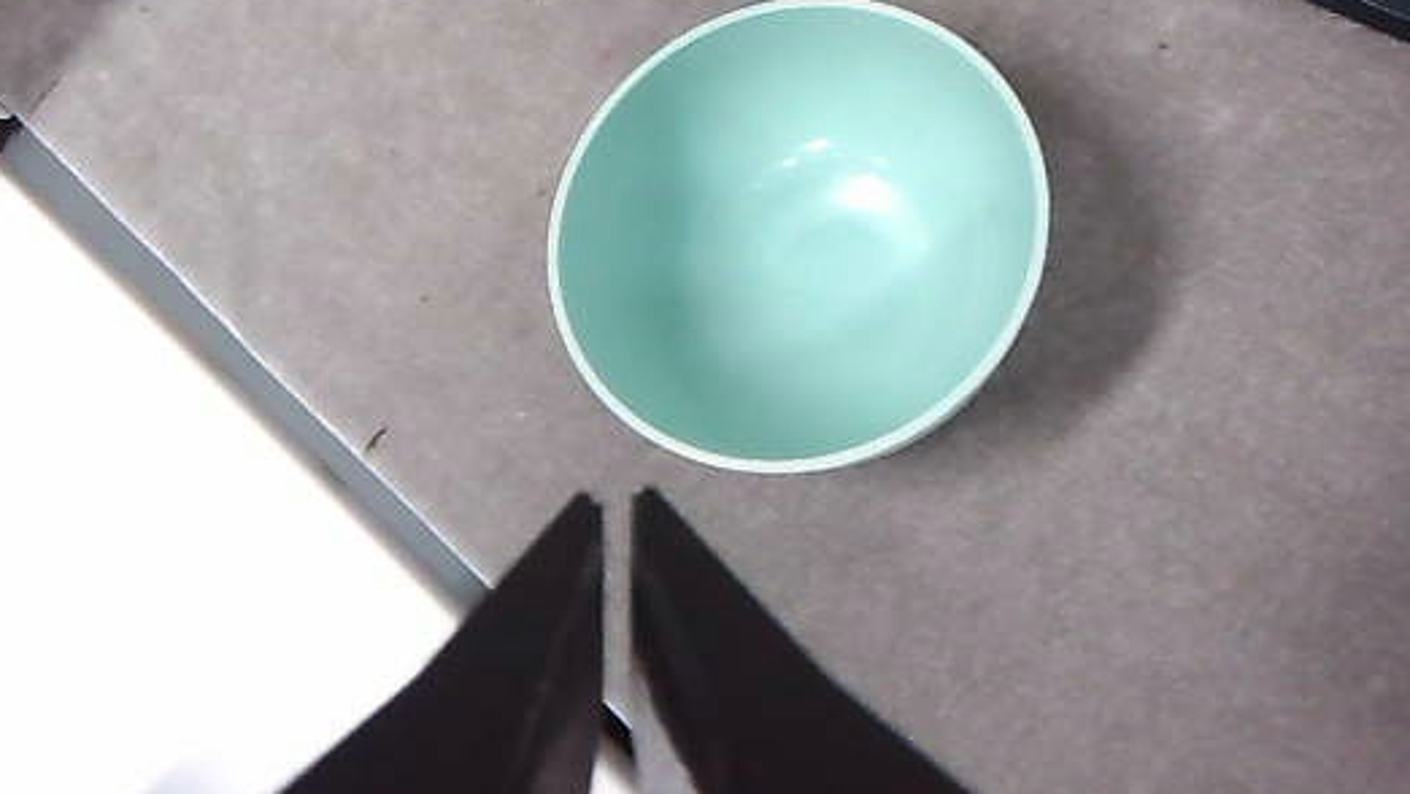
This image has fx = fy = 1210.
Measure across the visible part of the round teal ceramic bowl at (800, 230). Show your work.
Physical span ≈ 11.5 cm
Opposite edges: (549, 234), (1046, 234)
Span in the image = 1046 − 549 = 497 px
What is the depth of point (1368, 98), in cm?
30.0
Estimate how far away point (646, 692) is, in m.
0.11
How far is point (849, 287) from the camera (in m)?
0.33
